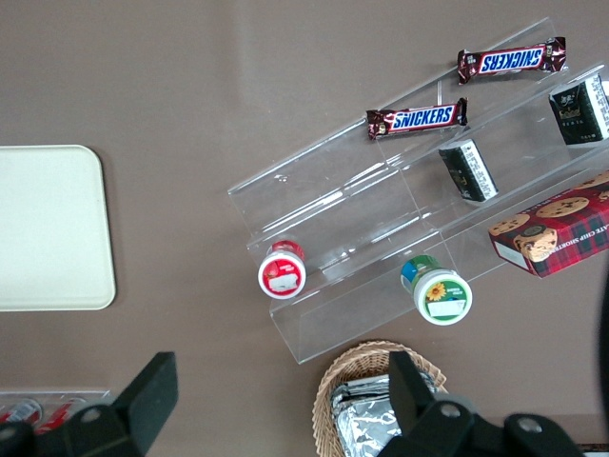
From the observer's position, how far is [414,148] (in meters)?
0.558

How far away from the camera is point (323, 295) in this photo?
56.8cm

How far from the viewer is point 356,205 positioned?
1.900ft

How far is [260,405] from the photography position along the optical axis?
63.6 centimetres

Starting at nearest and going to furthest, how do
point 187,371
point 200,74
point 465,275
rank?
point 465,275 < point 200,74 < point 187,371

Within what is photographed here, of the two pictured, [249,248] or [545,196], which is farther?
[545,196]

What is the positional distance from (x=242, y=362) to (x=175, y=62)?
1.554 feet

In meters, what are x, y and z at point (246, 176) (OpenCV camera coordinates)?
(-0.096, -0.074, 0.571)

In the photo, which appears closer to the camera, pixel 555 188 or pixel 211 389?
pixel 555 188

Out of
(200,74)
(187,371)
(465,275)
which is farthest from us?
(187,371)

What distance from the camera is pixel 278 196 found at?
0.576 meters

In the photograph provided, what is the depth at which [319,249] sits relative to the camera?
0.591 metres

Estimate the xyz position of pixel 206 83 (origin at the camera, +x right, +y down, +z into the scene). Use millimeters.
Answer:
(-150, -207, 551)

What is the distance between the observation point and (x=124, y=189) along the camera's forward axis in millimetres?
577

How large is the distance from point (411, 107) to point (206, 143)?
0.308m

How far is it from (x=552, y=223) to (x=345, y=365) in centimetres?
36.6

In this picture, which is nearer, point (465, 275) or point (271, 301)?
point (465, 275)

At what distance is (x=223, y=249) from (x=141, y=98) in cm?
25.3

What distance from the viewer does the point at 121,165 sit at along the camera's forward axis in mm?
571

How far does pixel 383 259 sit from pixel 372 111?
211 millimetres

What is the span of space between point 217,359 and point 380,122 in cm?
45.1

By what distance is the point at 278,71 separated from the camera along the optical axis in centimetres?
54.9

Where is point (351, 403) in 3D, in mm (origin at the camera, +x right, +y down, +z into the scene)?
(59, 255, 544)
